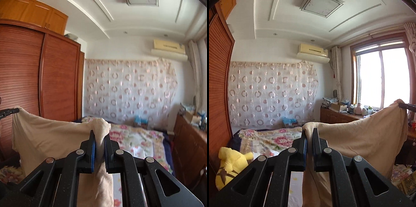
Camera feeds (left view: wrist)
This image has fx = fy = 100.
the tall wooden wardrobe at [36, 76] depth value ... 97.6 cm
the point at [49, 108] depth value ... 120.2 cm
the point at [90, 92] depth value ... 259.3 cm
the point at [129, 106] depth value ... 228.8 cm
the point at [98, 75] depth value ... 244.7 cm
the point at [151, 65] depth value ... 195.5 cm
